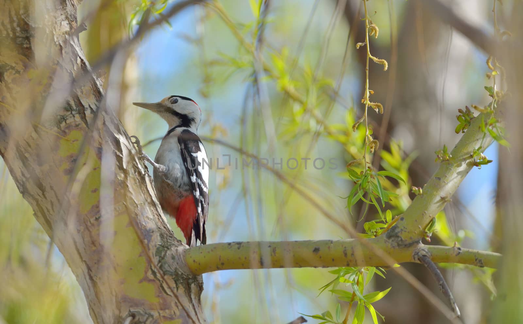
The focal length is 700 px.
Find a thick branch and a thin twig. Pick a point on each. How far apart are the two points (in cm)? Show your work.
Thick branch: pixel (321, 255), depth ~ 95.5 cm
Thin twig: pixel (437, 276), depth ~ 91.2 cm
Offset in the image plane ~ 14.9 cm
Depth offset = 95.5 - 91.2 = 4.3 cm
Straight-line distance = sqrt(offset in the image plane**2 + depth offset**2) = sqrt(14.9**2 + 4.3**2) = 15.5 cm
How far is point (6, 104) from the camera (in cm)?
101.9
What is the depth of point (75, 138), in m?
1.040
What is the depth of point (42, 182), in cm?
102.0
